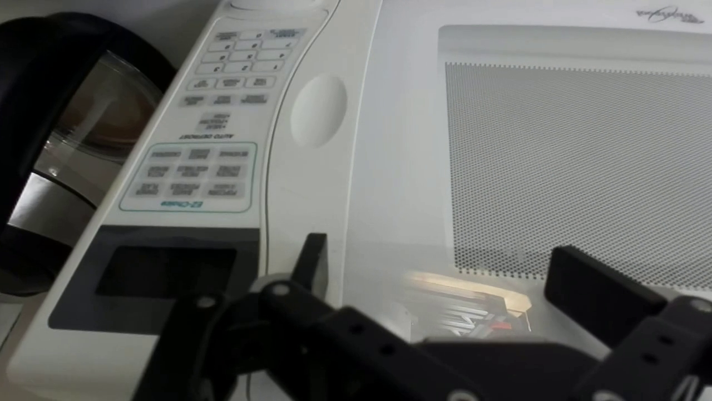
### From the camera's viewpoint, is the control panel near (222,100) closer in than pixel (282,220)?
no

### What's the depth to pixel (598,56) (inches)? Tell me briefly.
In camera coordinates, pixel (598,56) has a depth of 11.2 in.

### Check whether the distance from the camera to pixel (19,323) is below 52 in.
yes

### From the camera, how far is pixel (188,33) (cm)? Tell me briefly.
The distance between the lens and pixel (188,33) is 37.6 cm.

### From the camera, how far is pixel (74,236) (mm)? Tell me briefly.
The estimated depth of pixel (74,236) from the camera is 315 mm.

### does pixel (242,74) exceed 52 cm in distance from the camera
no

